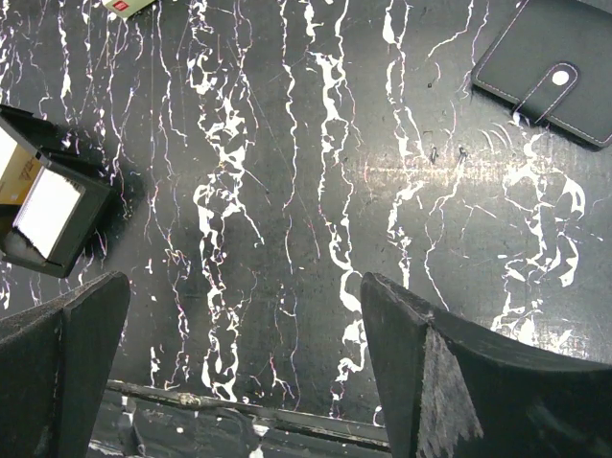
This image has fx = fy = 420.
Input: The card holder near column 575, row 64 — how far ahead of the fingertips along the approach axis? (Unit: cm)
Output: 18.6 cm.
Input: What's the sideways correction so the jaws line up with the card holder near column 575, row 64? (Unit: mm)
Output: Right 226 mm.
